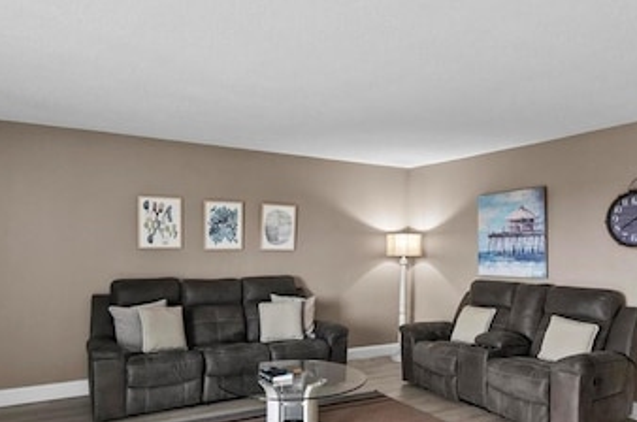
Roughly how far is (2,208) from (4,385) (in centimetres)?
151

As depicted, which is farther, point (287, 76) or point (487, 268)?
point (487, 268)

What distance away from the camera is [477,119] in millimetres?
4228

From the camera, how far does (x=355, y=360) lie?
6.09m

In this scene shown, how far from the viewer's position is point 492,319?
481 centimetres

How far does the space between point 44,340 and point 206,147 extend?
235 centimetres

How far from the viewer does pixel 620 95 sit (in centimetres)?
349

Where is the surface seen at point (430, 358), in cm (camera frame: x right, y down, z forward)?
(104, 137, 462)

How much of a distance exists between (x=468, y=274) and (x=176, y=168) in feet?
10.9

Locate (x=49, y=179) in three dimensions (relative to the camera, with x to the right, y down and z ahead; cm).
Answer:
(-237, -25, 484)

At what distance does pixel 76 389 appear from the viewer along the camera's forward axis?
4.76 metres

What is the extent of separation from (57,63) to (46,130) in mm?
1841

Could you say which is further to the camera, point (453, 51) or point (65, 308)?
point (65, 308)

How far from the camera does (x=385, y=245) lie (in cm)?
651

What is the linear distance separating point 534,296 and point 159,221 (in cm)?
366

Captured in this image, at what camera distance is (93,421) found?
13.2 feet

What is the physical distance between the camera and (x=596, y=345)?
3960mm

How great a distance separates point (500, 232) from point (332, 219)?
195 cm

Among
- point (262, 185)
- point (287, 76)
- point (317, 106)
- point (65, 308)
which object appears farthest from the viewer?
point (262, 185)

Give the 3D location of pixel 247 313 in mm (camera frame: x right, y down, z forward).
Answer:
(-692, 1047, 5205)

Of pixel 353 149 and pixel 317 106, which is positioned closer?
pixel 317 106

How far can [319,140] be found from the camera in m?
5.20

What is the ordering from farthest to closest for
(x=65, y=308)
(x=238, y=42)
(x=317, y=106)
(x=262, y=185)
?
(x=262, y=185) → (x=65, y=308) → (x=317, y=106) → (x=238, y=42)
